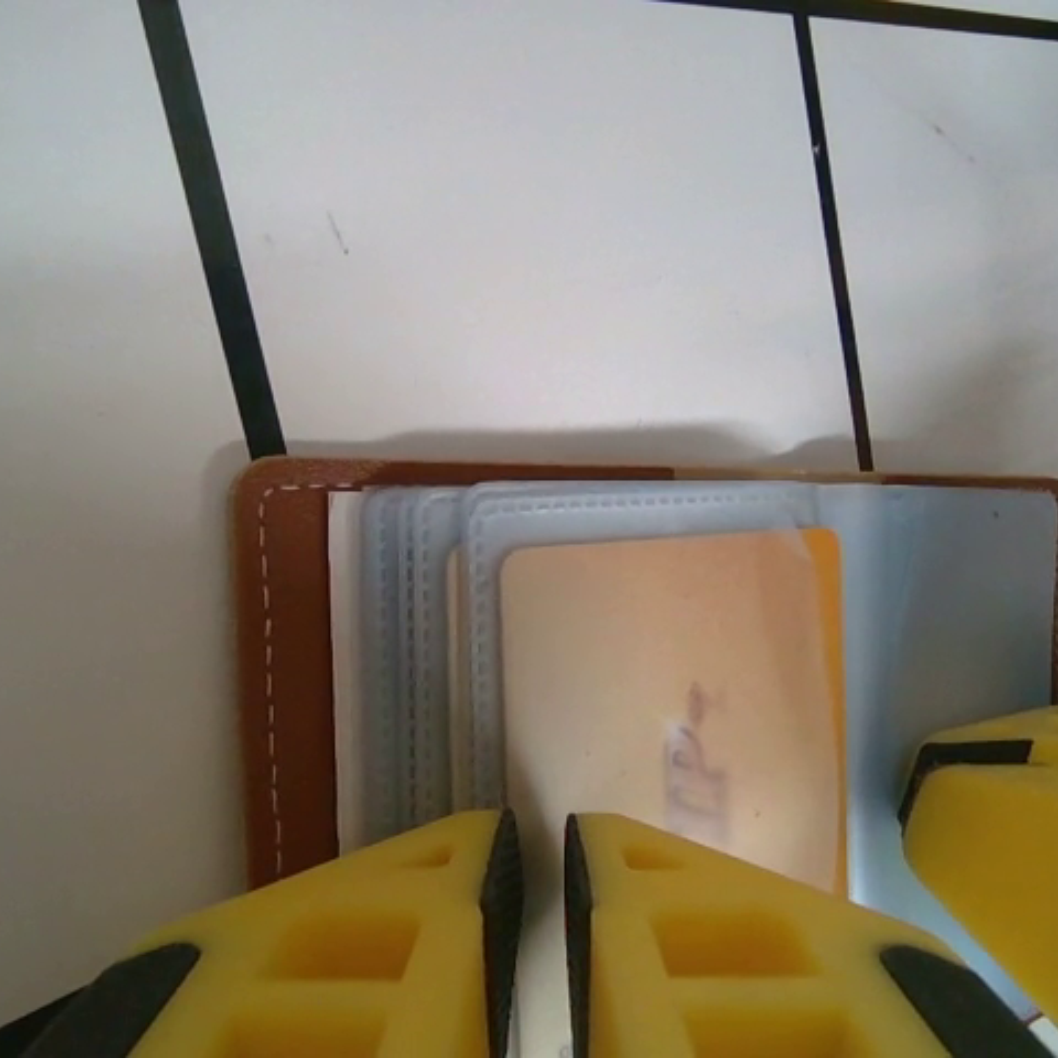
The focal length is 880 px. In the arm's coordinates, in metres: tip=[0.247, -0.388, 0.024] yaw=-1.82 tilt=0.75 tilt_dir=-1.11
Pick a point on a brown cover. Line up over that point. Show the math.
Brown cover: at (281, 494)
Spot straight below the gripper: (519, 842)
Error right in the image: about -0.024 m
Error up in the image: about 0.038 m
Image right, in the arm's axes = (cos(yaw), sin(yaw)) = (cos(-1.82), sin(-1.82)) = (-0.247, -0.969)
Image up, in the arm's axes = (-sin(yaw), cos(yaw)) = (0.969, -0.247)
Move = error right * image right + error up * image up = -0.024 * (-0.247, -0.969) + 0.038 * (0.969, -0.247) = (0.043, 0.014) m
Target = tip + move = (0.247, -0.388) + (0.043, 0.014) = (0.290, -0.374) m
Length of the move = sqrt(0.043^2 + 0.014^2) = 0.045 m
Lined up before moving (within 0.02 m)? 0.045 >= 0.02, so no
